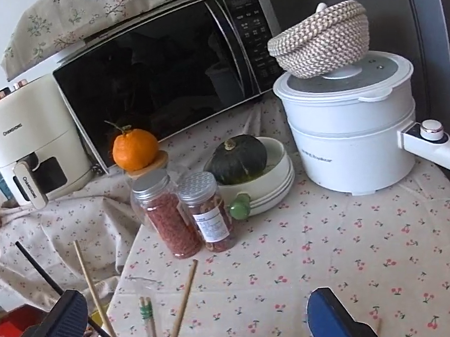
**Question:** Check whether the width of the squash at (133, 148) is under 10 centimetres. Reply YES or NO.
**Answer:** YES.

**Question:** Work out how far the squash at (133, 148) is from the camera's viewpoint. Use a full sentence.
**Answer:** The squash at (133, 148) lies at roughly 51.5 centimetres from the camera.

**Question:** how far away is the squash at (133, 148) from the pot at (357, 135)
Use a full sentence.
**Answer:** A straight line from the pot at (357, 135) to the squash at (133, 148) would be 35.6 centimetres long.

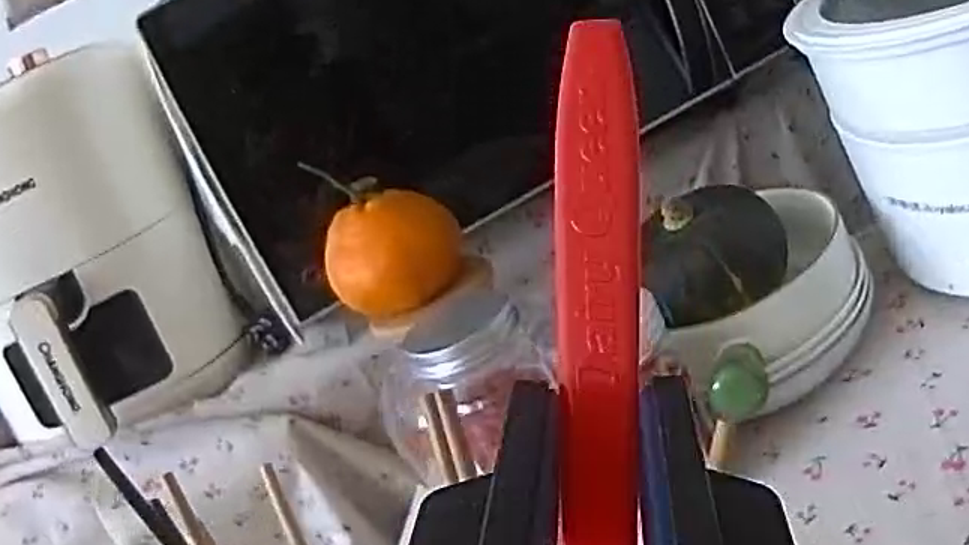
**Question:** Work out how far the squash at (392, 251) is from the camera's viewpoint. Use a full sentence.
**Answer:** The squash at (392, 251) lies at roughly 51.0 centimetres from the camera.

**Question:** how far away is the squash at (392, 251) from the red spoon at (600, 135)
Use a full sentence.
**Answer:** A straight line from the red spoon at (600, 135) to the squash at (392, 251) would be 40.7 centimetres long.

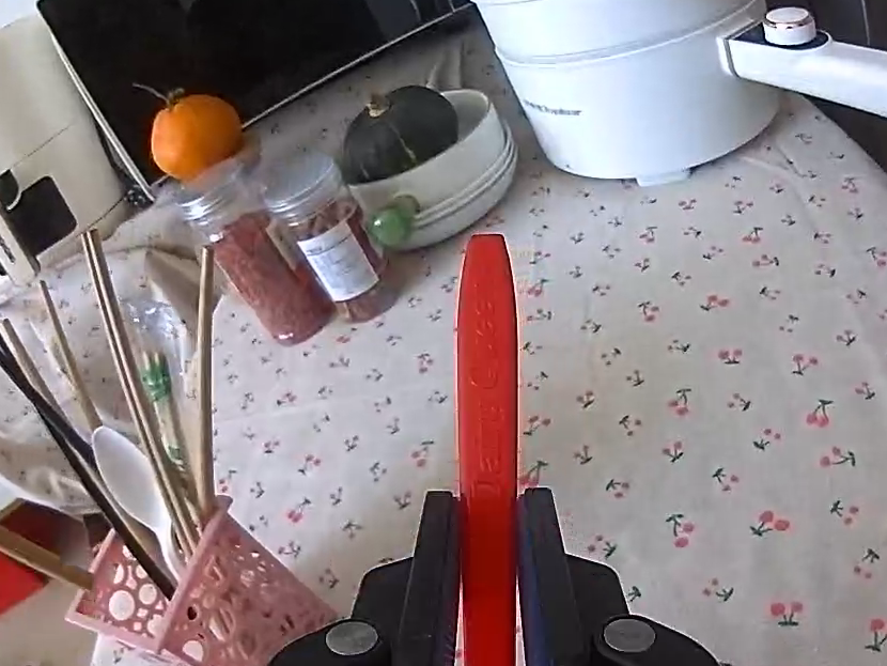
**Question:** Work out how far the squash at (401, 128) is from the camera's viewpoint. Use a full sentence.
**Answer:** The squash at (401, 128) lies at roughly 50.2 centimetres from the camera.

**Question:** how far away is the pink perforated holder at (240, 606) from the squash at (401, 128)
Use a full sentence.
**Answer:** A straight line from the squash at (401, 128) to the pink perforated holder at (240, 606) would be 37.8 centimetres long.

